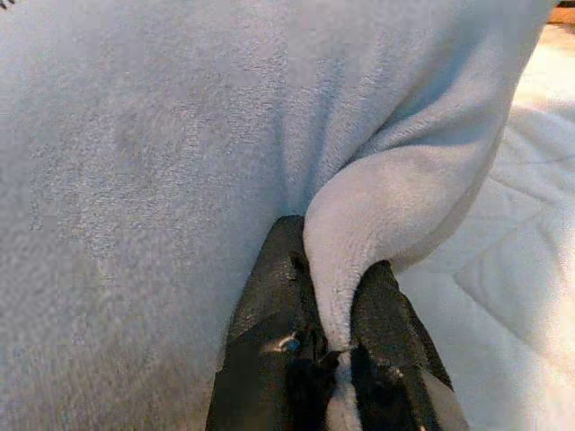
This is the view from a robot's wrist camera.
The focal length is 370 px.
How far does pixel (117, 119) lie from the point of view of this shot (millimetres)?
Roughly 69 millimetres.

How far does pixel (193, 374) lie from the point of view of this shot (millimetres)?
Roughly 67 millimetres.

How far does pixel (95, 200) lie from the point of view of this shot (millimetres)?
Roughly 64 millimetres.

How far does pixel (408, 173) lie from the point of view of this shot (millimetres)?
Roughly 94 millimetres.

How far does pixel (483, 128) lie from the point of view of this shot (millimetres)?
Roughly 110 millimetres.

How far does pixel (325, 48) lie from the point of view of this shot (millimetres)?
Roughly 87 millimetres.

